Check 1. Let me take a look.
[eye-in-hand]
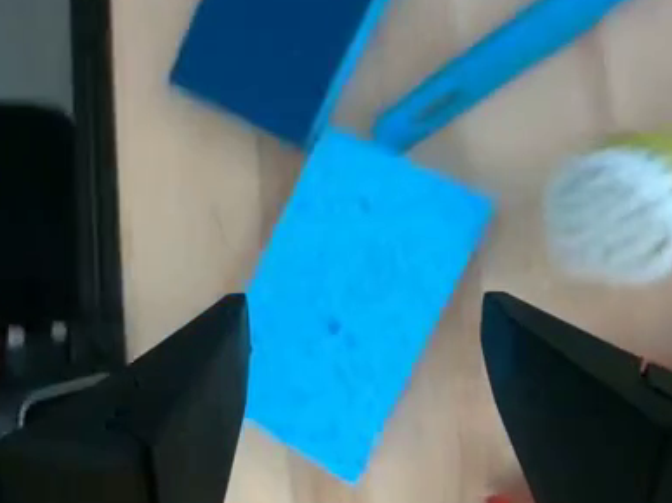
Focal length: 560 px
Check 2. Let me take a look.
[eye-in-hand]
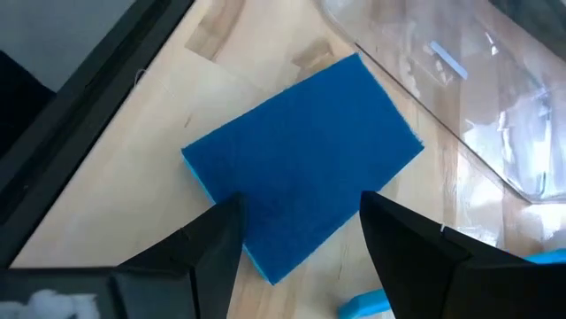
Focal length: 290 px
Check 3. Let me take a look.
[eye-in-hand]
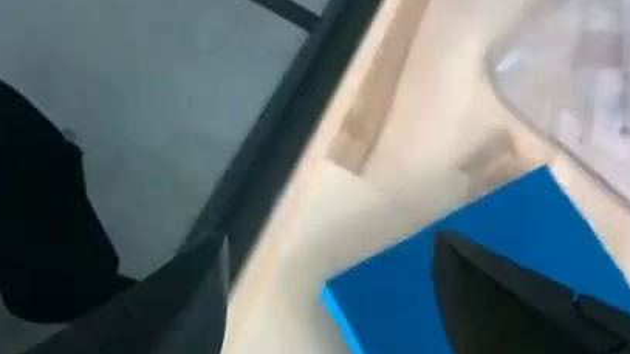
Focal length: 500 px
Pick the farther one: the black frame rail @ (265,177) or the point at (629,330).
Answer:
The black frame rail @ (265,177).
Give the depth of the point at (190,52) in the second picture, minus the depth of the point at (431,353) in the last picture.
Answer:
-2.3 centimeters.
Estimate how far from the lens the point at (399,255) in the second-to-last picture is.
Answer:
7.9 centimeters.
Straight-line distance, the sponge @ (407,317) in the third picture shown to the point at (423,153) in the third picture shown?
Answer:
6.9 centimeters.
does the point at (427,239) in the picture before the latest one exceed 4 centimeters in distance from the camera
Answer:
Yes.
